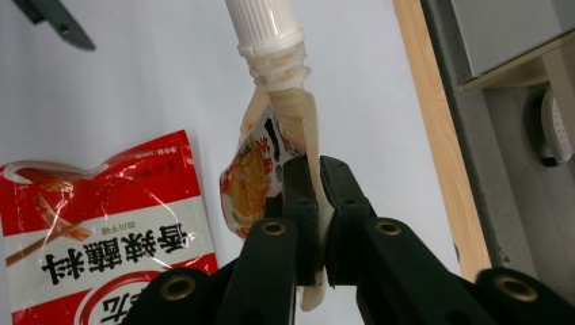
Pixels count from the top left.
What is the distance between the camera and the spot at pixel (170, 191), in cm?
~27.5 cm

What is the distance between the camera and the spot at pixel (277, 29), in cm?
~8.2 cm

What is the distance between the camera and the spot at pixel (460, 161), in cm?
~47.2 cm

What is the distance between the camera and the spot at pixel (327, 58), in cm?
~39.2 cm

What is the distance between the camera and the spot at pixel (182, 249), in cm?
~27.9 cm

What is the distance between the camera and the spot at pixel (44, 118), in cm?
~26.3 cm

